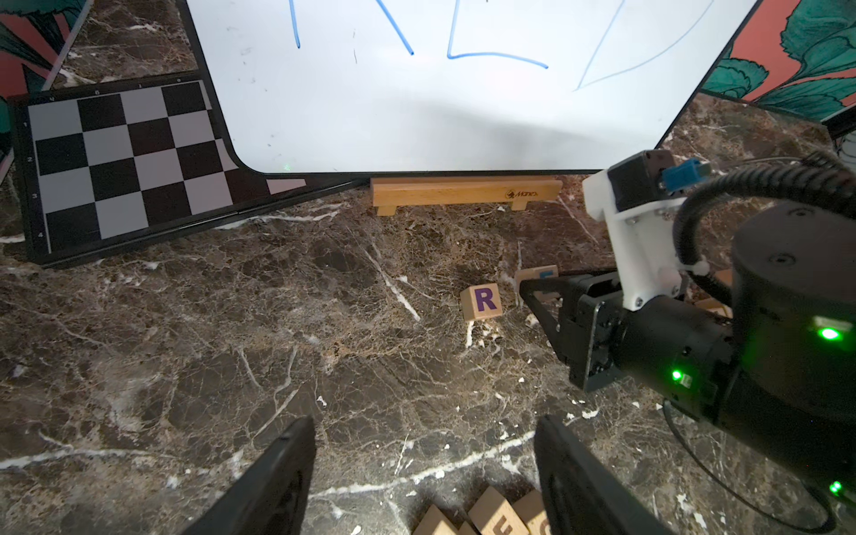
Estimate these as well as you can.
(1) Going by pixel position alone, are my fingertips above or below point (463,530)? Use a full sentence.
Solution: The fingertips appear above point (463,530) in the image.
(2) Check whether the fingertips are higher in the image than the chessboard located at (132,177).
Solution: No.
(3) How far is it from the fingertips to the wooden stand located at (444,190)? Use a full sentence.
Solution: From the fingertips, the distance to the wooden stand located at (444,190) comes to 21 centimeters.
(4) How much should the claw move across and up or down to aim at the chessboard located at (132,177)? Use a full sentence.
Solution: Lining up the fingers on the chessboard located at (132,177) means moving them 24 centimeters to the left and 3 centimeters up.
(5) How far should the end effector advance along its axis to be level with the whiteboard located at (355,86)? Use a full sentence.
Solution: Ignoring sideways offset, the whiteboard is ahead of the fingertips along the gripper's axis by 19 centimeters.
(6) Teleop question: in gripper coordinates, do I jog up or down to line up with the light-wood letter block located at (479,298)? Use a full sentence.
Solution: In the tool frame, the vertical direction toward the light-wood letter block located at (479,298) is down.
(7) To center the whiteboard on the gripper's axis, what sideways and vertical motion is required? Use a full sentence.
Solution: Getting the TCP in line with the whiteboard takes 5 centimeters to the left and 9 centimeters up.
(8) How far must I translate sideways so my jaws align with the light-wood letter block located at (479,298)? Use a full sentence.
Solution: Seen from the wrist camera, the light-wood letter block located at (479,298) is offset from the fingertips by 6 centimeters to the right.
